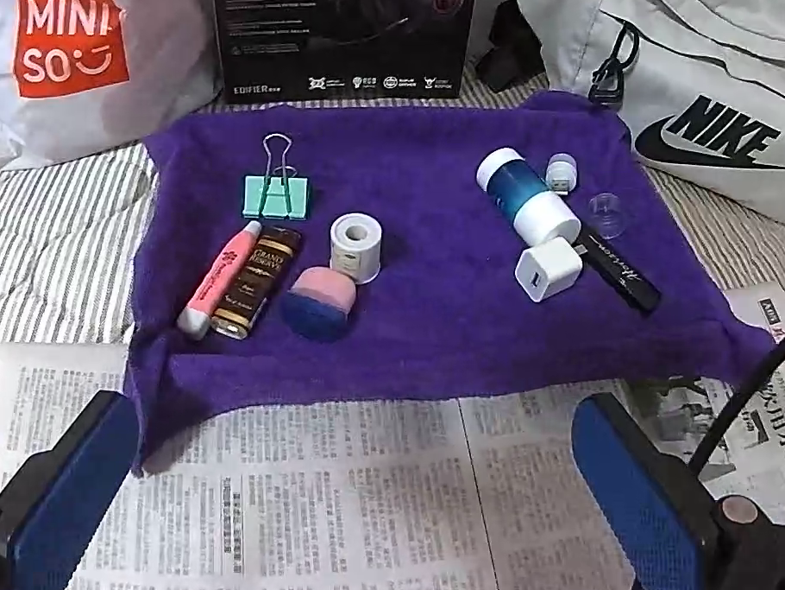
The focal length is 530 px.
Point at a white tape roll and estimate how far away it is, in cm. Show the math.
Position in the image: (356, 236)
Edges: (356, 213), (356, 282)
Size in pixels = 282 - 213 = 69 px
True size ~ 4.0 cm
Distance from the camera = focal length * true size / size in pixels = 530 * 4.0 / 69 = 30.7 cm
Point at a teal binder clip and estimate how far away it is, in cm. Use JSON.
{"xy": [279, 193], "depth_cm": 34.0}
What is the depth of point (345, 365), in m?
0.24
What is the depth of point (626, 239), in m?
0.34
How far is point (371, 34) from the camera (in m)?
0.41
